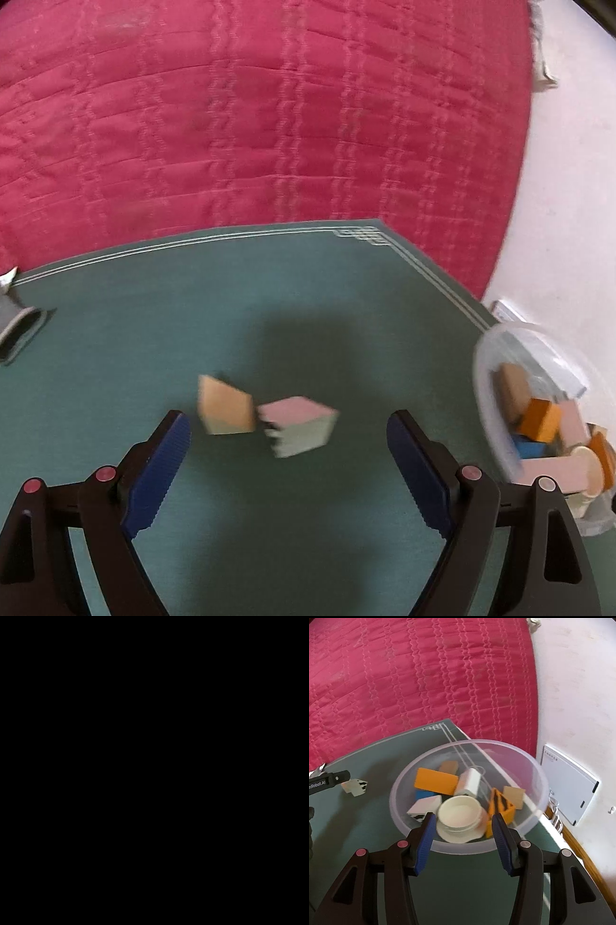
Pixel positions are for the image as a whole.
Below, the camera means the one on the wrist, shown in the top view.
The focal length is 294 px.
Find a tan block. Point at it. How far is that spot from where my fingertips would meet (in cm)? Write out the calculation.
Where the fingertips would meet: at (288, 409), depth ≈ 13.1 cm
Tan block: at (226, 411), depth ≈ 16.8 cm
Forward = object depth - fingertip depth = 16.8 - 13.1 = 3.7 cm
Right of the fingertips ≈ -3.8 cm
Down from the fingertips ≈ 1.2 cm
Distance = √(forward² + right² + down²) = √(3.7² + (-3.8)² + 1.2²) = 5.4 cm
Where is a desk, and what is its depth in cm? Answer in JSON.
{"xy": [98, 426], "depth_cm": 16.5}
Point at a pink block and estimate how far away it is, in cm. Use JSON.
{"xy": [298, 425], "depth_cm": 14.3}
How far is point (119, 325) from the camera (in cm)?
24.3
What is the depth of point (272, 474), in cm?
15.7
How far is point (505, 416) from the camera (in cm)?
18.4
